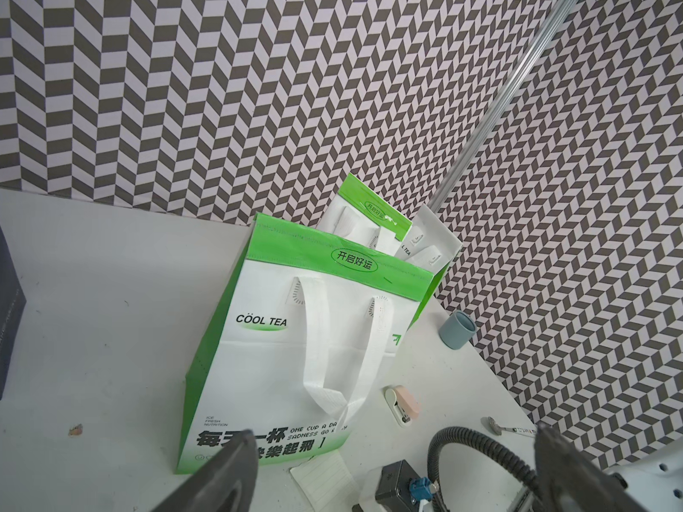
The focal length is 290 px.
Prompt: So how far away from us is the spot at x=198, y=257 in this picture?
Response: roughly 21.8 in

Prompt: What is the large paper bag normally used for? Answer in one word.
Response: Carrying

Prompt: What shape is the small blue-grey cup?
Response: It is roughly cylindrical.

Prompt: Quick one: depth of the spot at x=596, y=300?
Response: roughly 23.3 in

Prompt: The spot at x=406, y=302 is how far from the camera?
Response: roughly 12.5 in

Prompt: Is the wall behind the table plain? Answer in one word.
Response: No

